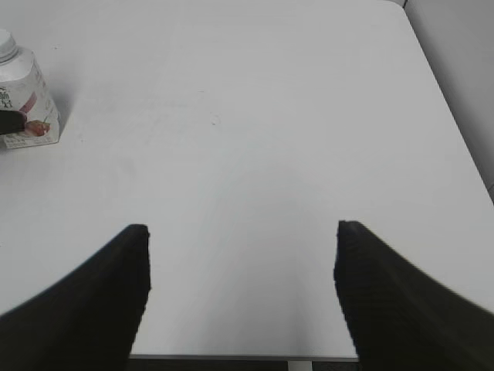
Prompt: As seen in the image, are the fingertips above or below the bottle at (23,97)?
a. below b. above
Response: a.

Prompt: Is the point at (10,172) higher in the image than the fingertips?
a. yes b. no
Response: a.

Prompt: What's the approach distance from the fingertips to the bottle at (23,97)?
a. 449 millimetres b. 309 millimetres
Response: b.

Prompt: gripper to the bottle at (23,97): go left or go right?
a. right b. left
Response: b.

